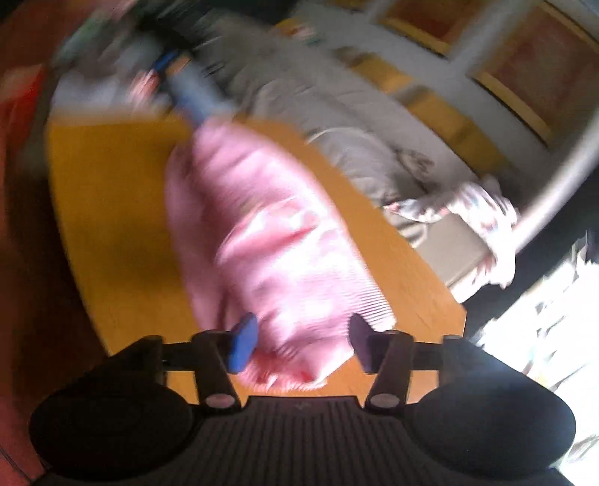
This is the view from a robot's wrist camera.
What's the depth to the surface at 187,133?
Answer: about 37.5cm
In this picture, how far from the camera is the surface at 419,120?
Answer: about 153.6cm
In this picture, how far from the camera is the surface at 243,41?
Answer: about 185.0cm
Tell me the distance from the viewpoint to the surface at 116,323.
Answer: about 16.7cm
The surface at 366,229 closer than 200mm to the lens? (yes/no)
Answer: no
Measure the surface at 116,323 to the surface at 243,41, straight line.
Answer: about 255.3cm
